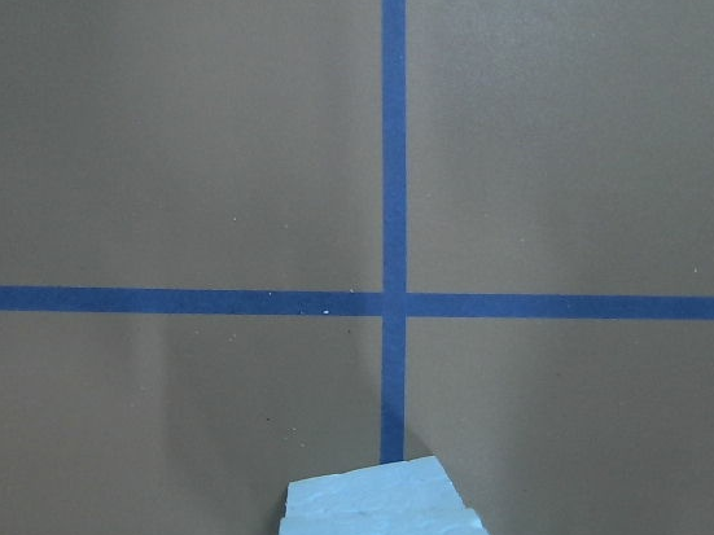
Distance of the spot at x=185, y=314 from camera < 40 cm? Write 1 for yes and 0 for no. 1
What's the range from the camera to the spot at x=481, y=123? 25.5 cm
How much distance separates the camera from the spot at x=543, y=115? 25.8 cm
From the camera, how far is the spot at x=518, y=206? 25.6 cm
distance from camera to the spot at x=48, y=362? 23.9 cm
Now find how far the spot at x=30, y=293 is from the spot at x=257, y=328. 9.1 cm
how far the spot at x=543, y=115 from the spot at x=481, y=123 2.7 cm
